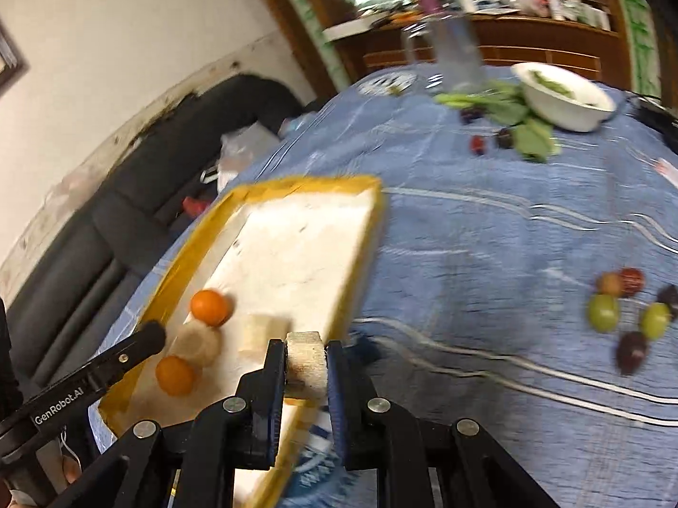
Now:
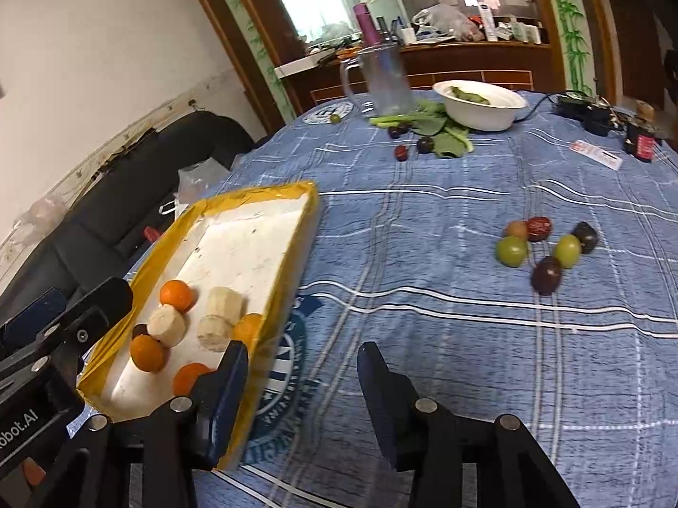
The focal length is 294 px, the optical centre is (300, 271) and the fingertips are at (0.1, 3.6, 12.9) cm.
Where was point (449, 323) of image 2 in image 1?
[523, 398]
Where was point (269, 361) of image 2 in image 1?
[313, 412]
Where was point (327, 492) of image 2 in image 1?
out of view
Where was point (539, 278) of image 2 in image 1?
[624, 355]
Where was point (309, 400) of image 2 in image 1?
[354, 481]
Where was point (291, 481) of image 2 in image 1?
out of view
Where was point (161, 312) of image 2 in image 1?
[192, 328]
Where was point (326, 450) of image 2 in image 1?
out of view
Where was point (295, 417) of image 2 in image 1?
[336, 493]
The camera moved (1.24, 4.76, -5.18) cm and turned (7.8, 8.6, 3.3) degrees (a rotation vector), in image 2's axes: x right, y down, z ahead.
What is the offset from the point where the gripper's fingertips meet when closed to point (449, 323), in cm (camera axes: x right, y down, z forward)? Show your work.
Same point in image 1: (523, 398)
Lens distortion: too large to triangulate
Estimated depth ≈ 18.0 cm
Right of the camera ≈ 10.1 cm
Down from the camera ≈ 3.5 cm
Offset = (right, down, depth) - fingertips = (10.1, 3.5, 18.0) - (0.1, 3.6, 12.9) = (10.0, -0.1, 5.1) cm
Between the fingers? no
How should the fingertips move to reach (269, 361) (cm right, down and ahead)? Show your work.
Same point in image 1: (313, 412)
Lens distortion: too large to triangulate
Estimated depth ≈ 20.3 cm
Right of the camera ≈ -2.3 cm
Down from the camera ≈ 6.5 cm
Offset = (right, down, depth) - fingertips = (-2.3, 6.5, 20.3) - (0.1, 3.6, 12.9) = (-2.4, 2.9, 7.4) cm
Between the fingers? no
